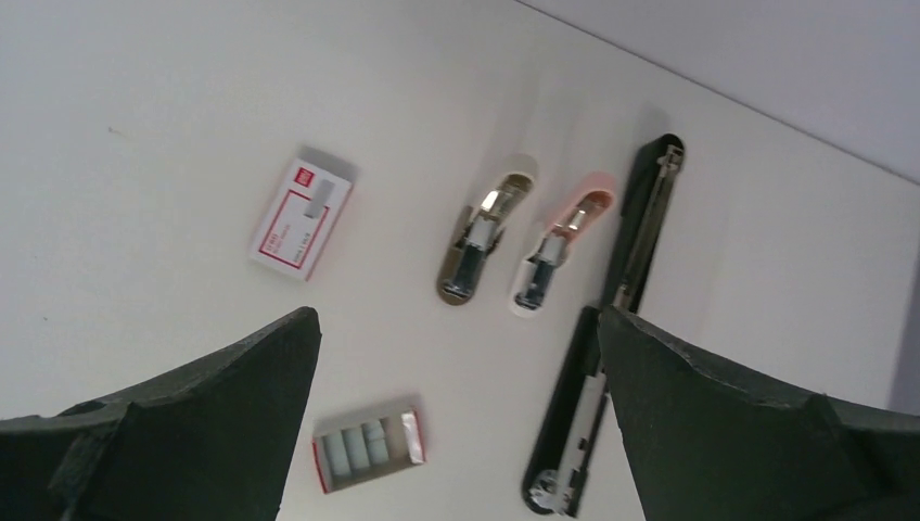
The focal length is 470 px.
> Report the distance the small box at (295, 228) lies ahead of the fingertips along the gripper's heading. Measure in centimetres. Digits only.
11.6
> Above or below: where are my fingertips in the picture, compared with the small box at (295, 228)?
below
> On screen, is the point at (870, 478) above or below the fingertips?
below
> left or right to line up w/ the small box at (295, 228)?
left
